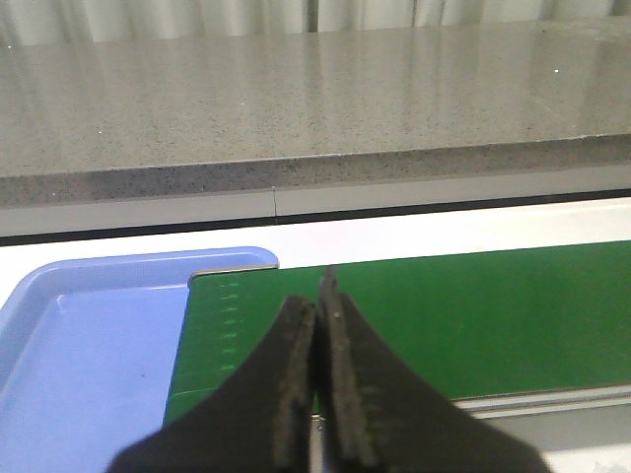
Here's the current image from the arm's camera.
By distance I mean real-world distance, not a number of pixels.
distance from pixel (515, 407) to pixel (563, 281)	129 mm
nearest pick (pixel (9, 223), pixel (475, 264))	pixel (475, 264)
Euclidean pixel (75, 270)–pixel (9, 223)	154 mm
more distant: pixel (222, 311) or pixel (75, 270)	pixel (75, 270)
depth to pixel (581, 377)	329 mm
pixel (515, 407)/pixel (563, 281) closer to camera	pixel (515, 407)
